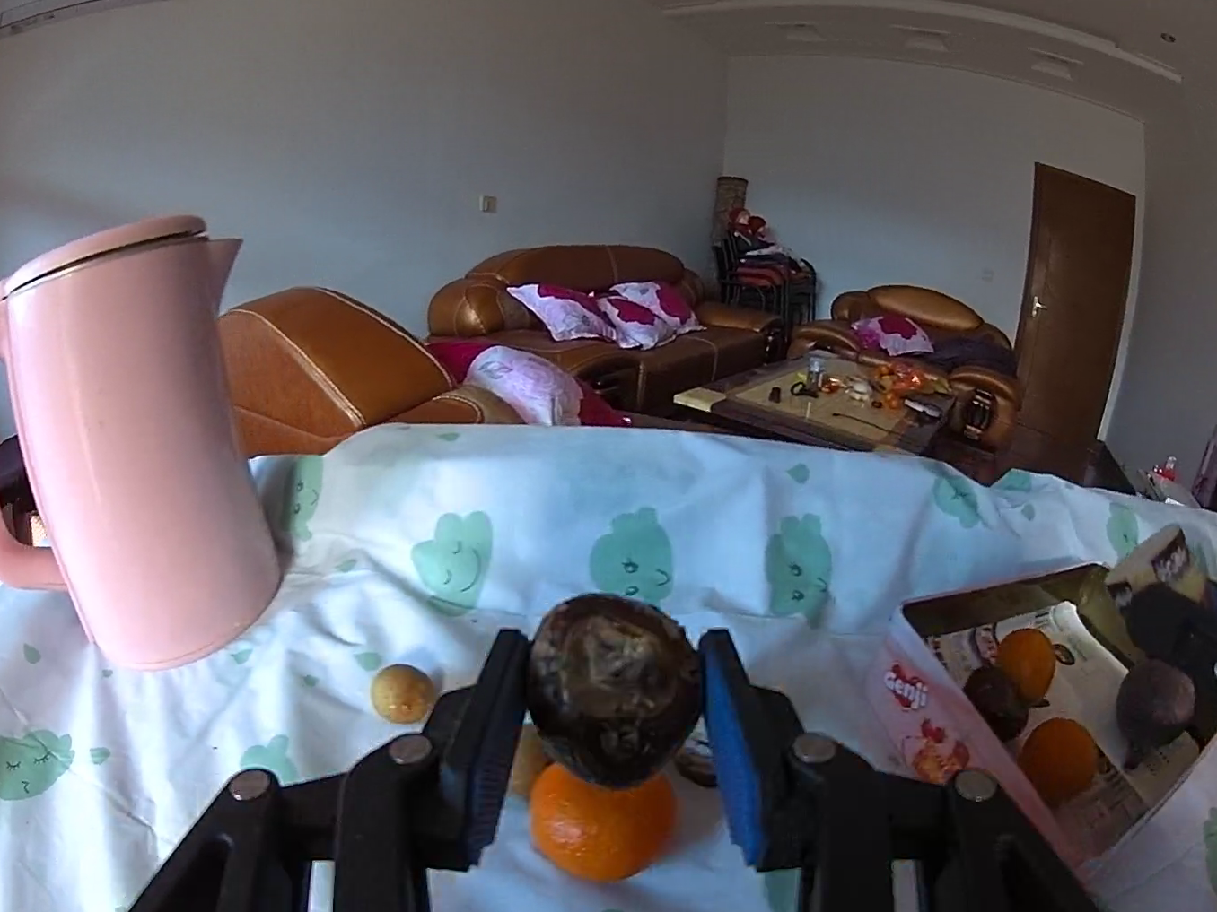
Q1. Jaw opening for the dark brown wrinkled fruit at (x=616, y=706)?
A1. 37 mm

Q2. what is distance between the small yellowish round fruit at (x=402, y=692) and the large orange at (x=602, y=822)
A2. 99 mm

Q3. Based on this photo, what's the distance between the tablecloth at (x=180, y=755) and the dark brown wrinkled fruit at (x=616, y=706)?
A3. 205 mm

